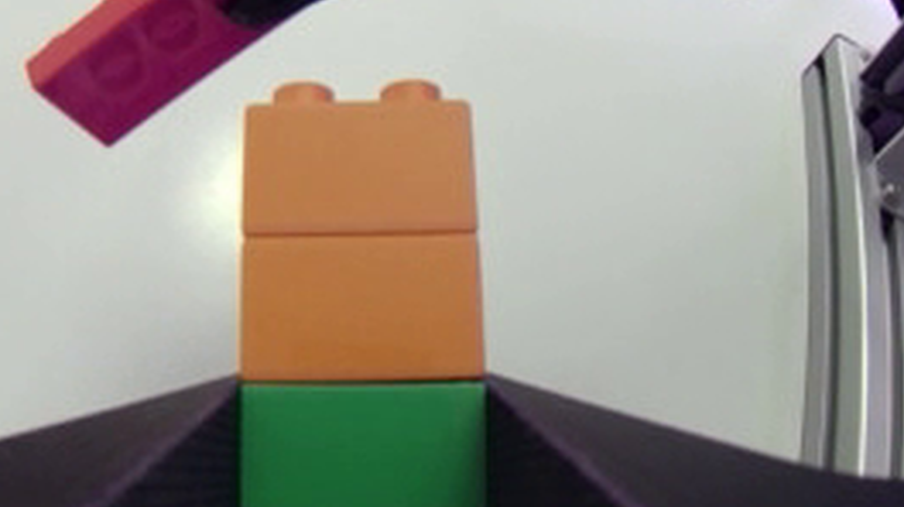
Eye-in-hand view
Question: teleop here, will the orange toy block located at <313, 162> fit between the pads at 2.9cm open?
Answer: Yes

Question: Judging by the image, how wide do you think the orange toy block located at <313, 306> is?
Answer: 1.9cm

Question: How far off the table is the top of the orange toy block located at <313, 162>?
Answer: 16.5cm

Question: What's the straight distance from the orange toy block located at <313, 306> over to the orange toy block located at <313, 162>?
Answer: 2.0cm

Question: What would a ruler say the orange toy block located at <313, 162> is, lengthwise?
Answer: 3.1cm

